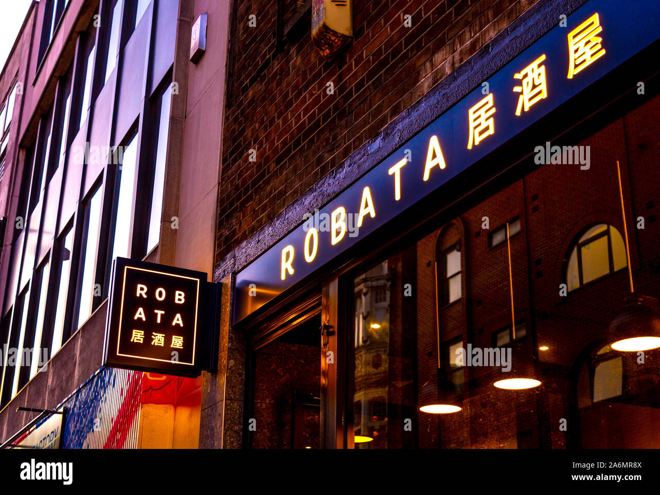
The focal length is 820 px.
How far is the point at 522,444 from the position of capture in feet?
15.3

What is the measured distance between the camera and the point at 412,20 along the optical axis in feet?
20.0

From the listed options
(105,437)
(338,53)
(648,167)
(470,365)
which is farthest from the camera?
(105,437)

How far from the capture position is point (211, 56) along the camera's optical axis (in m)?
9.78

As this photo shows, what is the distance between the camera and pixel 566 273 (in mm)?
4604

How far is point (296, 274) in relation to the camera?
22.5 feet

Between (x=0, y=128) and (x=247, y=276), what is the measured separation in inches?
813

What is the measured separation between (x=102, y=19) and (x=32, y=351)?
6.41 m

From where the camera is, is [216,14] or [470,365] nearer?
[470,365]

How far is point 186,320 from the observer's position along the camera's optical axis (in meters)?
7.84

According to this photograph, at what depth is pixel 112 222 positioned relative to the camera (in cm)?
1231

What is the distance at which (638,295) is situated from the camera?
164 inches

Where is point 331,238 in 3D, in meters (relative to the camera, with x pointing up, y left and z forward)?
(0.07, -0.01, 6.43)

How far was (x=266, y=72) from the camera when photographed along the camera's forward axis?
8.27m

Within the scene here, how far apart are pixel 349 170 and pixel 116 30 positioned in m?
9.84

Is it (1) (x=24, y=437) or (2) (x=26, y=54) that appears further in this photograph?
(2) (x=26, y=54)

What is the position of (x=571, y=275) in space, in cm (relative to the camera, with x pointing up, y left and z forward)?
(-15, -134, 456)

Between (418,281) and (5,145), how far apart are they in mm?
21043

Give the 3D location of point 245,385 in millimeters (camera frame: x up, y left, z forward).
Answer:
(-1282, 784, 7610)

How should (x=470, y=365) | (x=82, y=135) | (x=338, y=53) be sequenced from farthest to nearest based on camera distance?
1. (x=82, y=135)
2. (x=338, y=53)
3. (x=470, y=365)

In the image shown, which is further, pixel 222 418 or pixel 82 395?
pixel 82 395

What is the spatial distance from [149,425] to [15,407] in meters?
8.13

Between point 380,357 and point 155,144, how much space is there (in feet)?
20.7
